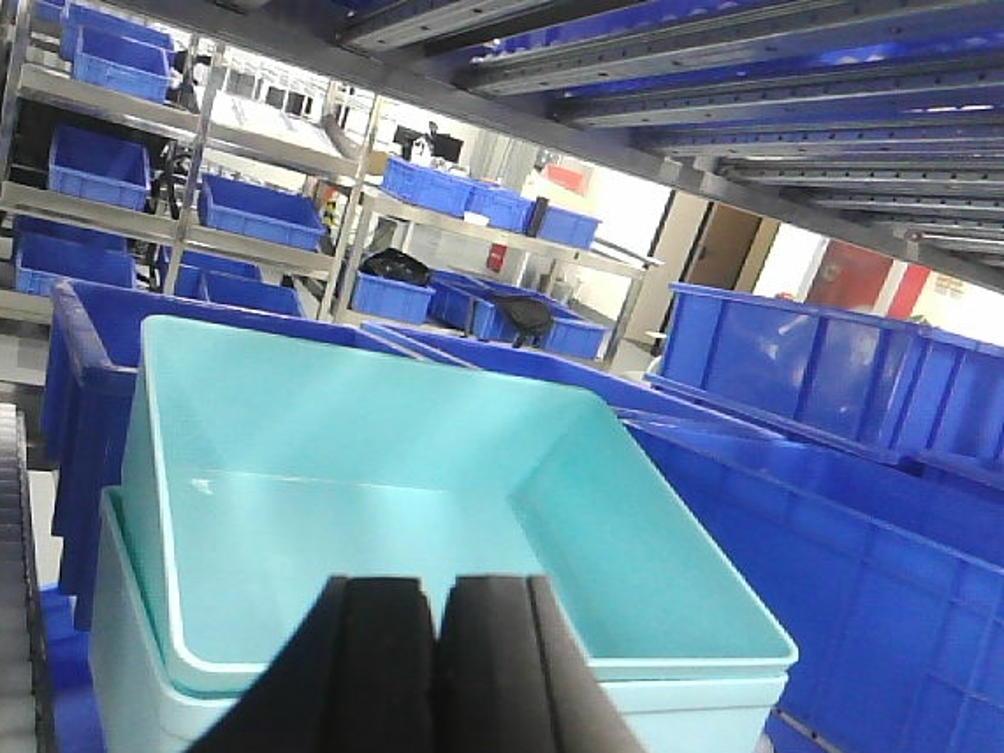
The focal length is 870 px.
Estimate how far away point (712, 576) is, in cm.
49.2
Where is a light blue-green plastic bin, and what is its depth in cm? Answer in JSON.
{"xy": [313, 461], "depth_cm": 57.0}
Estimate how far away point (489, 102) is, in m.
1.05
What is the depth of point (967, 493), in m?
0.96
